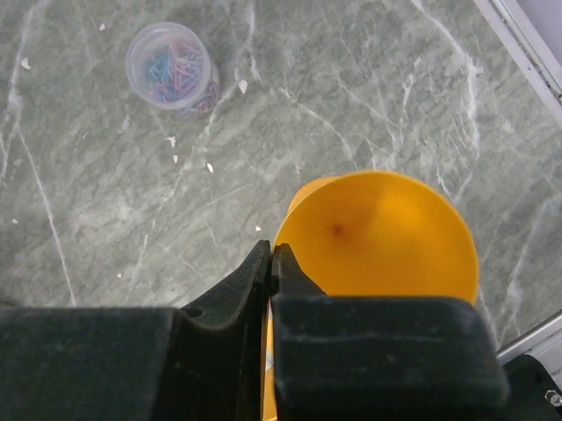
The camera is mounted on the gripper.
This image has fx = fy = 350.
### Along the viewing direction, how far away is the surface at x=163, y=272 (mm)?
309 mm

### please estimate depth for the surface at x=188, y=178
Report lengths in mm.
302 mm

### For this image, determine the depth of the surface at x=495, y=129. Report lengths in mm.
288 mm

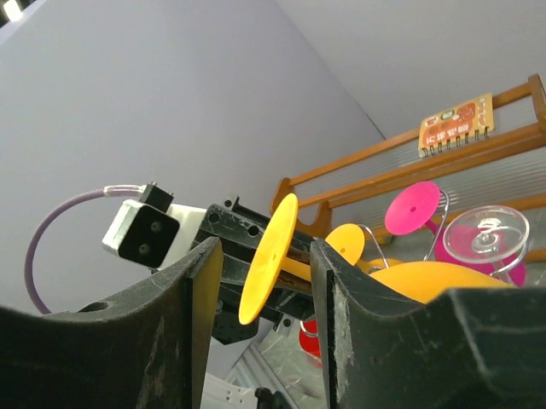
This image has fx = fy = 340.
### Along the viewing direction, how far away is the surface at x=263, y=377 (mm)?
843 mm

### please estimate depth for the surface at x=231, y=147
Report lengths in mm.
834 mm

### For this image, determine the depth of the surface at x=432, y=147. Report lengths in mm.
497 mm

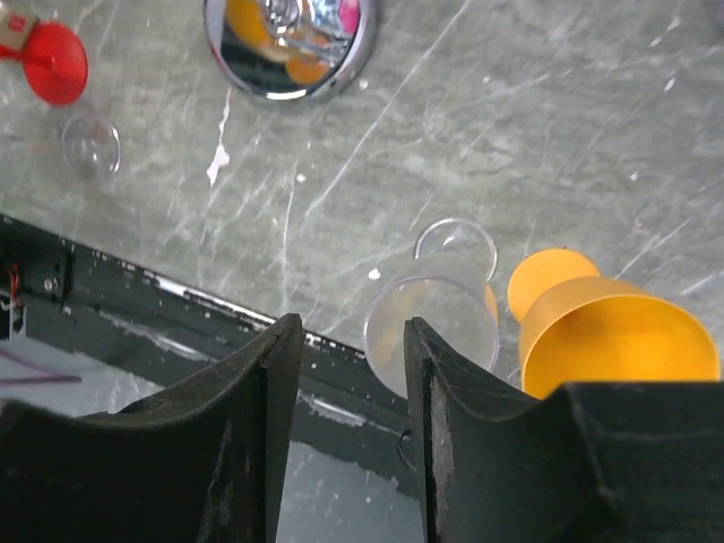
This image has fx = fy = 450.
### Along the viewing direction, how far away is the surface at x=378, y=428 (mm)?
416 mm

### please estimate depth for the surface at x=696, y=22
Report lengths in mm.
305 mm

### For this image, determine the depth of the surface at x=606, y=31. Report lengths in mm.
318 mm

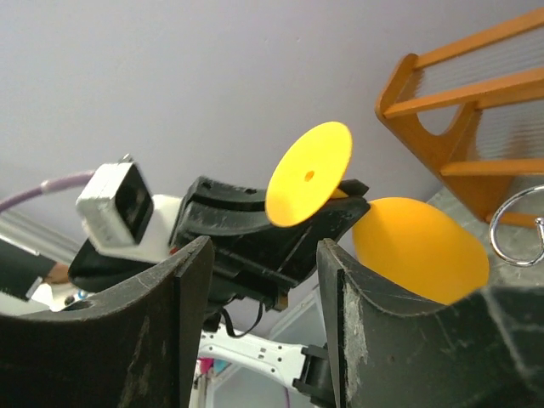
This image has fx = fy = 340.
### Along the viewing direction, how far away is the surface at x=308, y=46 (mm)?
562 mm

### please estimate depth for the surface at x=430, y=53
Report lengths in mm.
441 mm

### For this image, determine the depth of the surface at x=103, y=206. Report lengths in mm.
186 mm

